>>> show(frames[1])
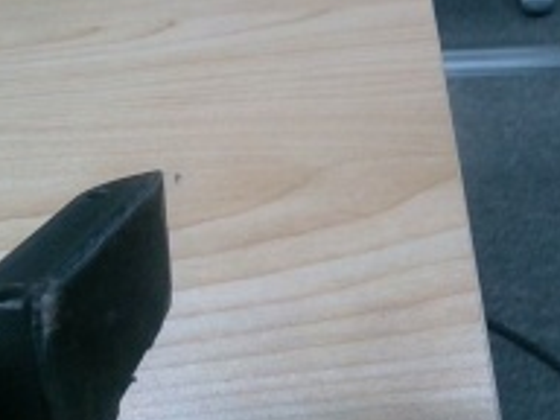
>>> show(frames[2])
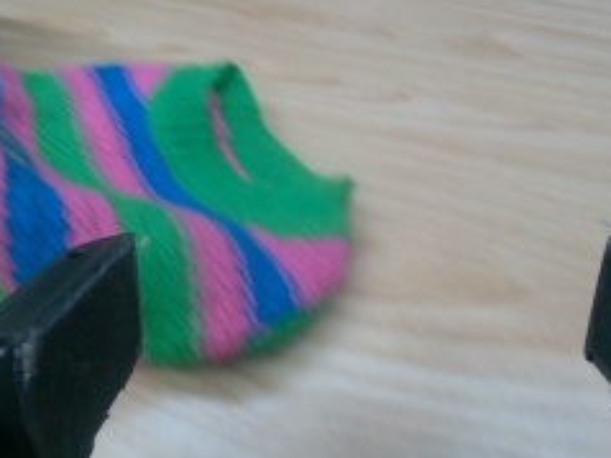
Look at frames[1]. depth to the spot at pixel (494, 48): 121.3 centimeters.
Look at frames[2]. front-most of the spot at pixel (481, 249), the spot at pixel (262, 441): The spot at pixel (262, 441).
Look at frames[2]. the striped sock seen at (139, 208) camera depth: 16.0 centimeters.
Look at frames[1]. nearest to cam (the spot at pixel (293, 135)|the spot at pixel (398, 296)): The spot at pixel (398, 296).
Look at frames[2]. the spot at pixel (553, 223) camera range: 20.4 centimeters.
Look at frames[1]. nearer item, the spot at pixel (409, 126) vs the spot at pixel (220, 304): The spot at pixel (220, 304).
